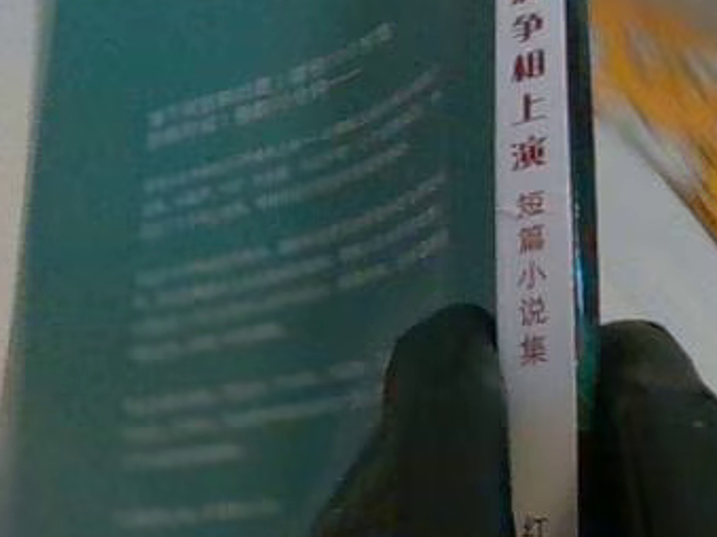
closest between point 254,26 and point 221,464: point 221,464
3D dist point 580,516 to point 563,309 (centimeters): 2
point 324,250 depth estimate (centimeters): 15
